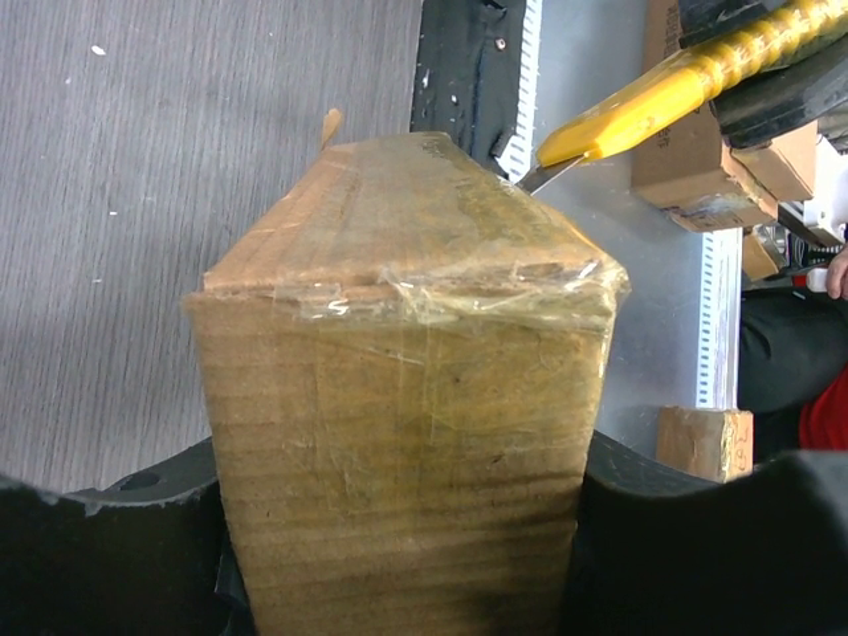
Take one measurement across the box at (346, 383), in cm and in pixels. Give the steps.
Actual size ~ 5.0 cm
Edges: (205, 385), (602, 382)
Size in pixels = sqrt((602 - 205)**2 + (385 - 382)**2) = 397 px
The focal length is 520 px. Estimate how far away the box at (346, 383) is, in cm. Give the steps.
Distance = focal length * actual size / size in pixels = 520 * 5.0 / 397 = 6.5 cm
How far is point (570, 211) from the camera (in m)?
0.49
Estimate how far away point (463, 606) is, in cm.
8.3
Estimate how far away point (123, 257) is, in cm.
26.2
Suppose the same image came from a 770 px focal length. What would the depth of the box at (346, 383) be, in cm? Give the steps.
Distance = focal length * actual size / size in pixels = 770 * 5.0 / 397 = 9.7 cm
